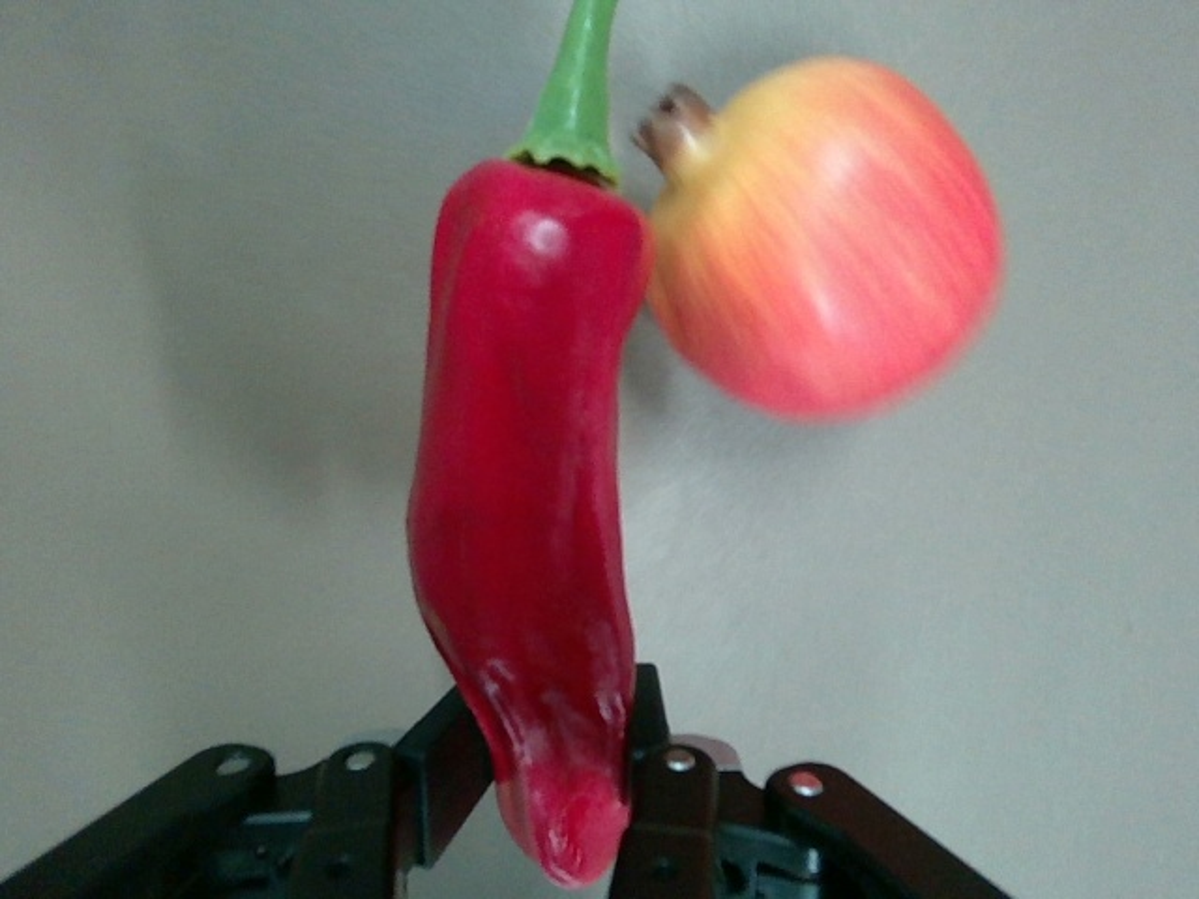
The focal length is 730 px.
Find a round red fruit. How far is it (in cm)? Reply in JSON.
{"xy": [825, 236], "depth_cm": 13.5}
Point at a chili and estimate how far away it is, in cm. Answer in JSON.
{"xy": [525, 504], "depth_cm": 10.3}
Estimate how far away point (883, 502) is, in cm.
22.1
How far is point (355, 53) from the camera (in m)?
0.181
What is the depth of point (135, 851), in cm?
9.3
